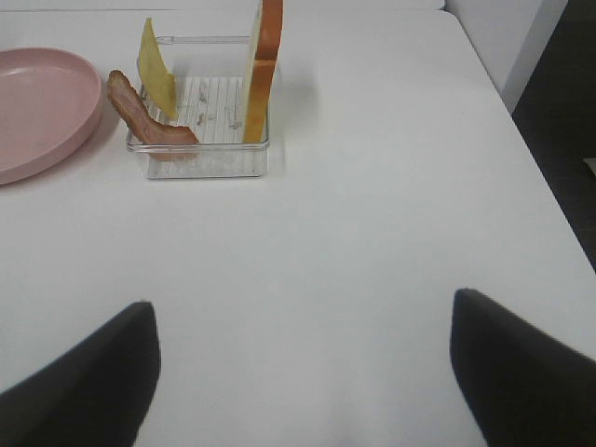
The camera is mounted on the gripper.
How much do the fingers need to go left or right to get in line with the bacon strip near (152, 132)? (Unit: cm) Reply in plain English.
=> Roughly 13.2 cm to the left for the bacon strip near (152, 132).
How much do the fingers need to go left or right to get in line with the bread slice near (265, 36)? (Unit: cm) Reply in plain English.
=> Roughly 2.1 cm to the left for the bread slice near (265, 36).
Is the gripper going to be short of the bread slice near (265, 36) even after moving 20 cm in the direction it points? (Y/N)
=> Y
How far ahead of the fingertips is the bacon strip near (152, 132), measured along the gripper's pointing direction? (Unit: cm) Reply in plain English.
=> Close to 34.5 cm.
